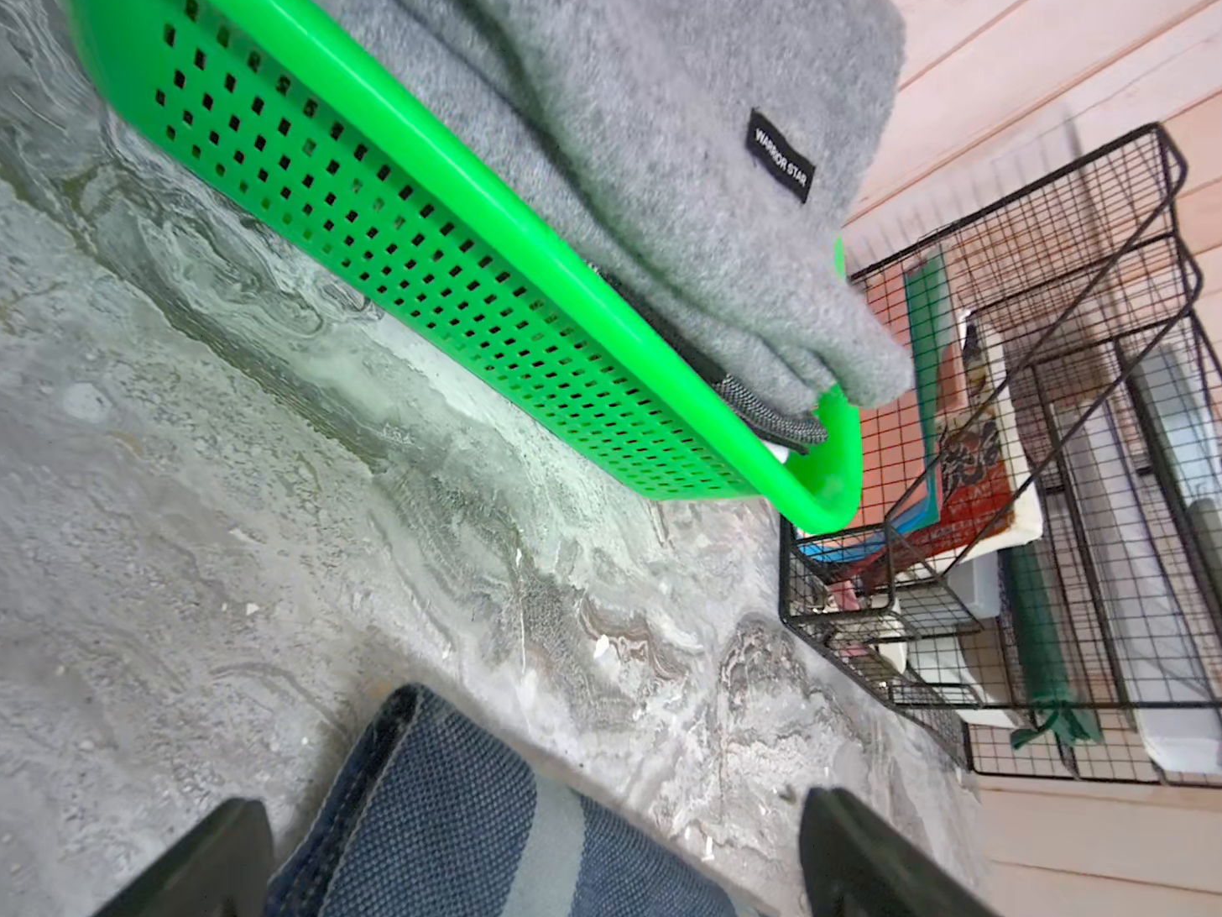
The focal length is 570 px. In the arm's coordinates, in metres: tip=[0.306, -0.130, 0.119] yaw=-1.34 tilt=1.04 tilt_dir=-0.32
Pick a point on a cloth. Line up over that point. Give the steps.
Cloth: pixel (462, 870)
Spot straight below the gripper: (301, 768)
Error right in the image ≈ 0.043 m
Error up in the image ≈ -0.028 m
Image right, in the arm's axes = (cos(yaw), sin(yaw)) = (cos(-1.34), sin(-1.34)) = (0.229, -0.973)
Image up, in the arm's axes = (-sin(yaw), cos(yaw)) = (0.973, 0.229)
Move = error right × image right + error up × image up = 0.043 × (0.229, -0.973) + (-0.028) × (0.973, 0.229) = (-0.017, -0.048) m
New position = tip + move = (0.306, -0.130) + (-0.017, -0.048) = (0.289, -0.178) m
Length of the move = √((-0.017)² + (-0.048)²) = 0.051 m
Lined up before moving (within 0.02 m)? 0.051 ≥ 0.02, so no
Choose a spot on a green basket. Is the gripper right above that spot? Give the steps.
Green basket: pixel (266, 100)
Spot straight below the gripper: (301, 768)
Error right in the image ≈ -0.054 m
Error up in the image ≈ 0.153 m
Image right, in the arm's axes = (cos(yaw), sin(yaw)) = (cos(-1.34), sin(-1.34)) = (0.229, -0.973)
Image up, in the arm's axes = (-sin(yaw), cos(yaw)) = (0.973, 0.229)
Move = error right × image right + error up × image up = -0.054 × (0.229, -0.973) + 0.153 × (0.973, 0.229) = (0.137, 0.088) m
New position = tip + move = (0.306, -0.130) + (0.137, 0.088) = (0.443, -0.042) m
Length of the move = √(0.137² + 0.088²) = 0.163 m
Lined up (within 0.02 m)? 0.163 ≥ 0.02, so no
